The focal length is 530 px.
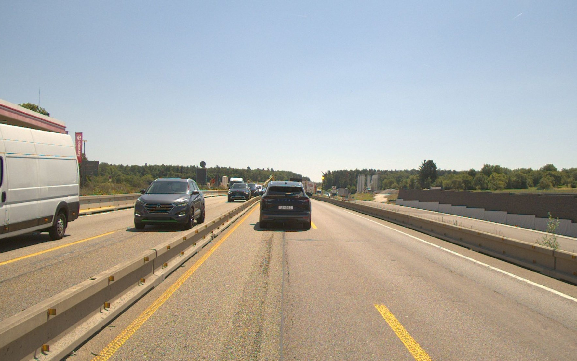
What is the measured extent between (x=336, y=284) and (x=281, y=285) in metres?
0.87

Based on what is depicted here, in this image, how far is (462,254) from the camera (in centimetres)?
1268

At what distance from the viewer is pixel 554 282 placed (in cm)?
914

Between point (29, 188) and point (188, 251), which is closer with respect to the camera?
point (188, 251)

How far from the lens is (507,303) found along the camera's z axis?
7013 mm

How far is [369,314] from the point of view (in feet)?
20.7

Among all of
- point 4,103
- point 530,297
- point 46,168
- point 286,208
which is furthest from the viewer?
point 4,103

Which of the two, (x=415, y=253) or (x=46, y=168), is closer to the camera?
(x=415, y=253)

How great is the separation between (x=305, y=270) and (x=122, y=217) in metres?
15.6

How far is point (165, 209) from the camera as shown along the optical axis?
17.5 m

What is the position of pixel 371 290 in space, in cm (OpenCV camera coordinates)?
(121, 153, 765)

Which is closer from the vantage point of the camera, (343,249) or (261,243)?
(343,249)

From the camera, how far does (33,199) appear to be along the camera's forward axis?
12375mm

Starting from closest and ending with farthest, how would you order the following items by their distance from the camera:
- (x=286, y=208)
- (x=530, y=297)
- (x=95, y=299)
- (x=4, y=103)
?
1. (x=95, y=299)
2. (x=530, y=297)
3. (x=286, y=208)
4. (x=4, y=103)

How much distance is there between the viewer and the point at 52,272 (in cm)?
881

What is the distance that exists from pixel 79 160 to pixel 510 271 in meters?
11.8

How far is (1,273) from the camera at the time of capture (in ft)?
28.4

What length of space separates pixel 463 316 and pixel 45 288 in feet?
18.8

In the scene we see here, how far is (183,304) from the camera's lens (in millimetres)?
6656

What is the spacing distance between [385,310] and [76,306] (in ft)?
11.6

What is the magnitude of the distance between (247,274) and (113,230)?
9356 mm

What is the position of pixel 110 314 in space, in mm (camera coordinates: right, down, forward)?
(-1915, 1378, 5671)

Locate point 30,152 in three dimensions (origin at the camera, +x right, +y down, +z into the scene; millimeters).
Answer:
(-6030, -613, 12322)
